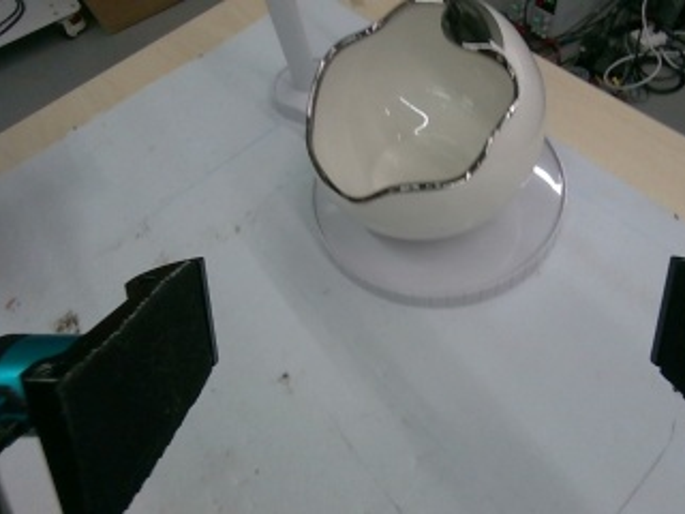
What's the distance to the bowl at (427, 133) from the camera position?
approx. 12.5 inches

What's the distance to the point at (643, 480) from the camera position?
approx. 8.3 inches

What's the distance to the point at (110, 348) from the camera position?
approx. 2.6 inches

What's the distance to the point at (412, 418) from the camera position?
approx. 9.8 inches

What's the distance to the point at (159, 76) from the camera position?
approx. 18.6 inches

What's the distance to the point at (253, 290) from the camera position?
approx. 12.2 inches

